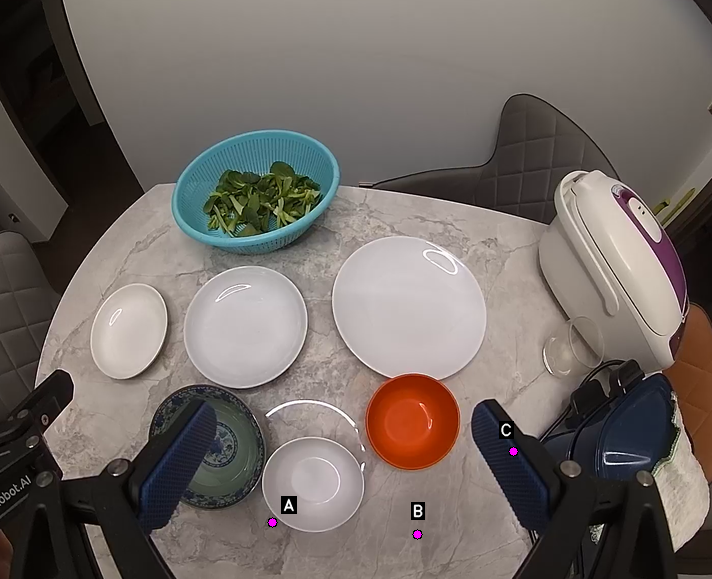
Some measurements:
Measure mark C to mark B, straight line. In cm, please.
36.5
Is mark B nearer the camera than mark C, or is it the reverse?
mark C
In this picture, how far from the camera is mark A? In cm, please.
30.6
